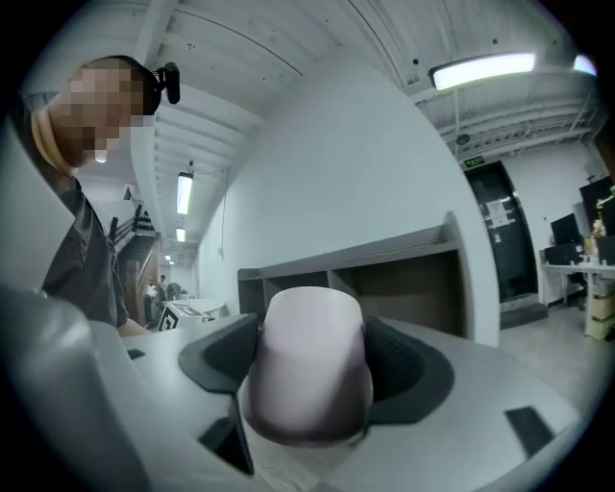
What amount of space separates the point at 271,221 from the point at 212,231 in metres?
1.994

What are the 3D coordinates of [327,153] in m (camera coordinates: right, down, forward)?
(0.076, -0.406, 0.569)

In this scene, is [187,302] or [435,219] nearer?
[435,219]

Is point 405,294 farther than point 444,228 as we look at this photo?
Yes

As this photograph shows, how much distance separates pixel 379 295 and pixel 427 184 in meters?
0.337

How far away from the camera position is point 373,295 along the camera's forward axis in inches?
14.96

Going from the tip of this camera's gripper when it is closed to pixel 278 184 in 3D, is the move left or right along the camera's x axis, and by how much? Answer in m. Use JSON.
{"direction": "left", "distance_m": 0.182}

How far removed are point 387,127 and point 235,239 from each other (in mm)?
1358

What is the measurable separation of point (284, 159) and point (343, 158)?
43.6 cm

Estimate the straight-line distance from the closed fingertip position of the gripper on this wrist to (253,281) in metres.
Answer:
0.739

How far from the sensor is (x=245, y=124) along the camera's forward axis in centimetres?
126.6

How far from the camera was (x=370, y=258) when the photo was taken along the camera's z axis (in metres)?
0.278

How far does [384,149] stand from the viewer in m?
0.400

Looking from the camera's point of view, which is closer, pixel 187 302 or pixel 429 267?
pixel 429 267

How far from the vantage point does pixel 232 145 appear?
1.500 metres

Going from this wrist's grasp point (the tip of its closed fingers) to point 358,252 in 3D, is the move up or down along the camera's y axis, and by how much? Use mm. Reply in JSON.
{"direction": "up", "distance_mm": 36}

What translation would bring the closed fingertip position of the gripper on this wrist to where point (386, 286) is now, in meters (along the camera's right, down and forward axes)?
(0.215, 0.058, 0.252)

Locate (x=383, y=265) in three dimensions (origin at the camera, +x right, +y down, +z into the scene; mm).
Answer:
(202, 54, 369)

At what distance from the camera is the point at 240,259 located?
3.726 feet

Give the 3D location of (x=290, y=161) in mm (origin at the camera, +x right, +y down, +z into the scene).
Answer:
(-109, -478, 752)

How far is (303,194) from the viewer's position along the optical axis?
65.3 cm

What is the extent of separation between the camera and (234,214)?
1.355 meters

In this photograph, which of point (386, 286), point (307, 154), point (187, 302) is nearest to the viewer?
point (386, 286)

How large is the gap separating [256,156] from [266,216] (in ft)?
2.312

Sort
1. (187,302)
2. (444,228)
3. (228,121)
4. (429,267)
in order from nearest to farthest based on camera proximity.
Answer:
(444,228)
(429,267)
(187,302)
(228,121)

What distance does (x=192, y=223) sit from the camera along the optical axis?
329.0 cm

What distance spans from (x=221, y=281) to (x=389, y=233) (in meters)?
1.856
